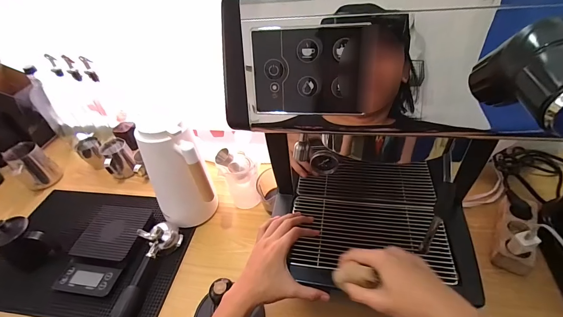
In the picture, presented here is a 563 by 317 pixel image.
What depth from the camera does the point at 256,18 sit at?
0.23 m

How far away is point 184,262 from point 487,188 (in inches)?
27.23

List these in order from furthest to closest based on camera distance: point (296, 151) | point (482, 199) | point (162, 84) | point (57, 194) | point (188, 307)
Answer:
point (162, 84)
point (57, 194)
point (482, 199)
point (188, 307)
point (296, 151)

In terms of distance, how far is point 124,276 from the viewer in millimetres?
573

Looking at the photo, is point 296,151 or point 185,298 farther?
point 185,298

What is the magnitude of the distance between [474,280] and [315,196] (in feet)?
0.88

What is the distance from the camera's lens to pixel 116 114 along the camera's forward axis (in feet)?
2.83

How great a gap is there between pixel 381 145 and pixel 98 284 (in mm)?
587

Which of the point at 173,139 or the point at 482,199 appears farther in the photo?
the point at 482,199

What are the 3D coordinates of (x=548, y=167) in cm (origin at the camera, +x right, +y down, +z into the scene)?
(62.1, 2.1, 66.8)

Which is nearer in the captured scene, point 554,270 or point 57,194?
point 554,270

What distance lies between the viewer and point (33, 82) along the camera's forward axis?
79.2cm

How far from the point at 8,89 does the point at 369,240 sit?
3.559 feet

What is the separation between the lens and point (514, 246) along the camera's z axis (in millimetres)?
506

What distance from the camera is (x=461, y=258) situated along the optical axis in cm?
42.4

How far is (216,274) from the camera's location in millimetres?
611

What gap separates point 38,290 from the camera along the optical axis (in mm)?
642

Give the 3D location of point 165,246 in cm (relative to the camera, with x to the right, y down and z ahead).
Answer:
(-24.4, 18.5, 60.6)

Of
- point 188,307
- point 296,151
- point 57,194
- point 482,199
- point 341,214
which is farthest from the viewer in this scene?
point 57,194

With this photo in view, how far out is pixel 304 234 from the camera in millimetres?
456

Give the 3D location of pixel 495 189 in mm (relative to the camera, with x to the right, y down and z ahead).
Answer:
(482, 70, 647)

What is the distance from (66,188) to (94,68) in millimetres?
347

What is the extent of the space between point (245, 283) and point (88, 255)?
0.40 m
